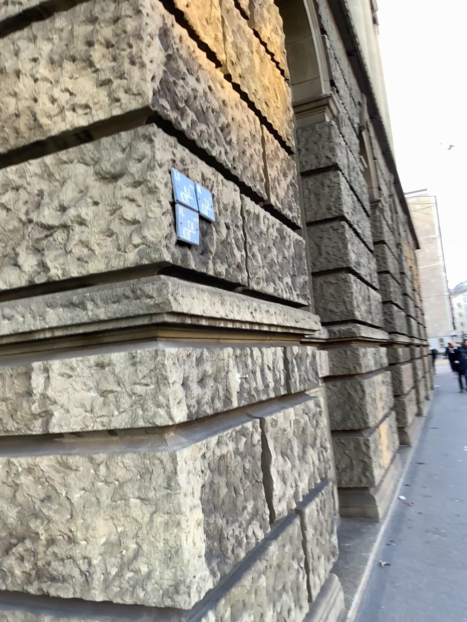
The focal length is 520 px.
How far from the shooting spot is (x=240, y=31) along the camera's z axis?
268 cm

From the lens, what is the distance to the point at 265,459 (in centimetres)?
220

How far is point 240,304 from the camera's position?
213 centimetres

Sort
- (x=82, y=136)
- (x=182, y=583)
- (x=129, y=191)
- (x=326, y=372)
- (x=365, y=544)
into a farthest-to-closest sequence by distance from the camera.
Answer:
(x=326, y=372) > (x=365, y=544) > (x=82, y=136) > (x=129, y=191) > (x=182, y=583)

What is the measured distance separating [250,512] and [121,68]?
1669mm

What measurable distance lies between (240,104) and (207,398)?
1.55 metres

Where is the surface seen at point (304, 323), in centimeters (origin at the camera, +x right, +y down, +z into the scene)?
(42, 11, 302)

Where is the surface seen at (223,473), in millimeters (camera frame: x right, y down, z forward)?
(-31, 596, 1817)

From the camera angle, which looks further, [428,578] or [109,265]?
[428,578]

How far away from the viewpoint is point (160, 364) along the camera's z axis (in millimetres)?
1585

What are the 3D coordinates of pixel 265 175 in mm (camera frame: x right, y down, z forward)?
(179, -709, 2834)

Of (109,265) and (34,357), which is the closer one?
(109,265)

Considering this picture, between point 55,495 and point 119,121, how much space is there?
49.6 inches

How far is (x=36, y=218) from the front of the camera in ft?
5.99

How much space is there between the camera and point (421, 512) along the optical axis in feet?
15.8

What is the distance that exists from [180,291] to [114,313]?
0.77ft

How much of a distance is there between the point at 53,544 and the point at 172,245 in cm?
105

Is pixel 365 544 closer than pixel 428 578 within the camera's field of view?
No

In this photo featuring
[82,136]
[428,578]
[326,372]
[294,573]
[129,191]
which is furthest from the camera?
[326,372]

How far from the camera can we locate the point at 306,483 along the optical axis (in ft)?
8.84

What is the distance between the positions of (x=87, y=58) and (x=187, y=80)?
1.27ft

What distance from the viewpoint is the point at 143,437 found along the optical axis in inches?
66.7

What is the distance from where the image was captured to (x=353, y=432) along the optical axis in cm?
473
